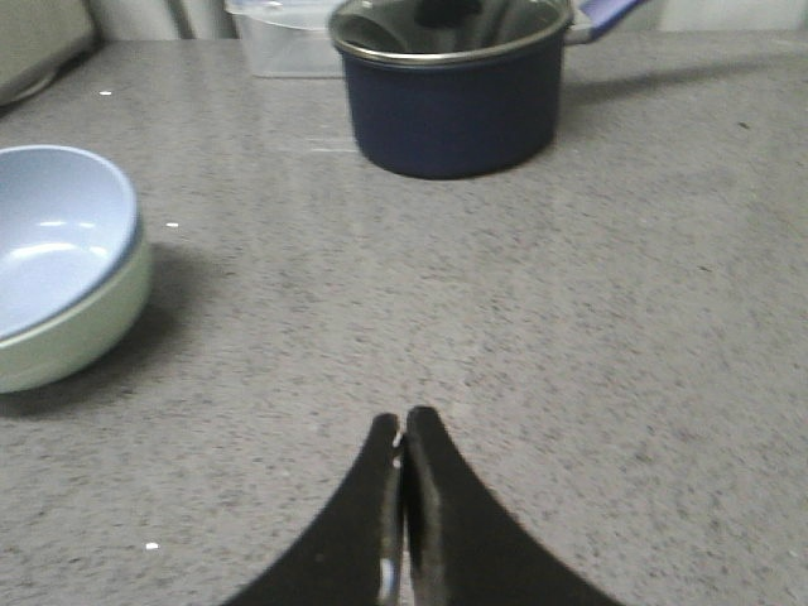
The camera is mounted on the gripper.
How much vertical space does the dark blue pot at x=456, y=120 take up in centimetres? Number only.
7.9
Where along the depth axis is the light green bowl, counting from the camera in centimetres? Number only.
28.8
